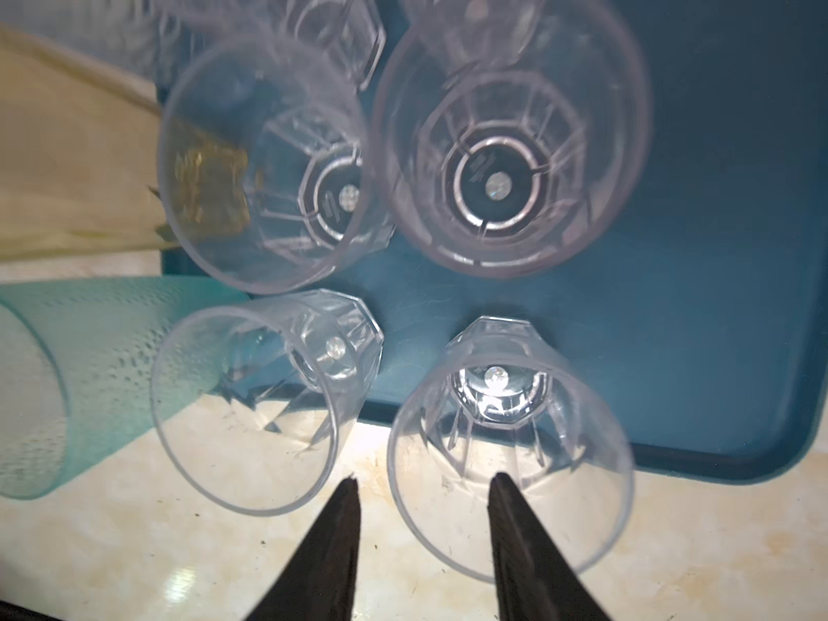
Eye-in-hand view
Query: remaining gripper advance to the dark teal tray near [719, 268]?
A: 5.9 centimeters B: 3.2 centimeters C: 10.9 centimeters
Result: C
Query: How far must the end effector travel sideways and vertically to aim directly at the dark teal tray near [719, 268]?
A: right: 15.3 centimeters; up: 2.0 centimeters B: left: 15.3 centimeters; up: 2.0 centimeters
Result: A
